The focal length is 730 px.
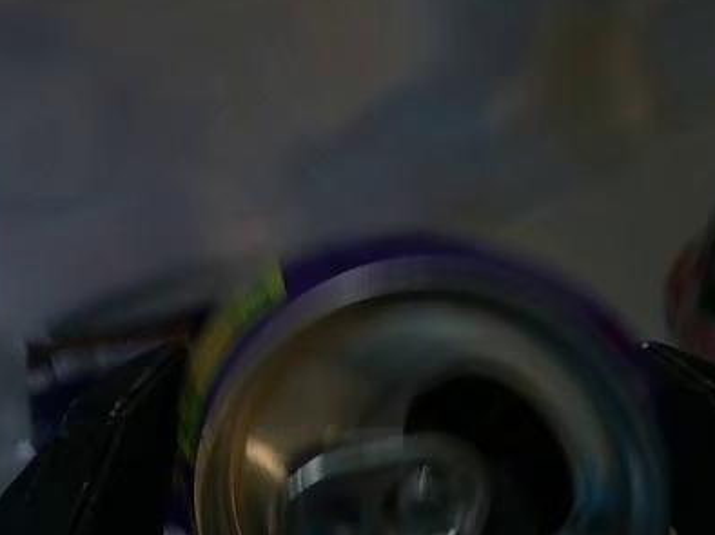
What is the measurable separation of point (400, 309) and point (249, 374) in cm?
2.0

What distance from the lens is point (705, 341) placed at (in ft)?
0.591

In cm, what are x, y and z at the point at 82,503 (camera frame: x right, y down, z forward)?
(-2.7, 2.4, 7.2)

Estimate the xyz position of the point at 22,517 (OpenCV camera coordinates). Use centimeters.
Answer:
(-3.3, 2.4, 7.0)

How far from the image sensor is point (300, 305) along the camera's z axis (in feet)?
0.291

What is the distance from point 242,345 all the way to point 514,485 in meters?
0.038

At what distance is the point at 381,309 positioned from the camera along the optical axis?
90mm

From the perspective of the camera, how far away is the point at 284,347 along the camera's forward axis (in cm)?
8.9

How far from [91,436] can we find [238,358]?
0.062 feet

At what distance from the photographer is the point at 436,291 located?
88mm

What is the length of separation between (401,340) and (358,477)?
17 mm

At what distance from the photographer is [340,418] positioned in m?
0.090

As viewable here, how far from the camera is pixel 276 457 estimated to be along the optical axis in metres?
0.090

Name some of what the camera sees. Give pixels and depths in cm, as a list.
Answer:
- can (421,479): 8.6 cm

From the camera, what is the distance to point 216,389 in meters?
0.090
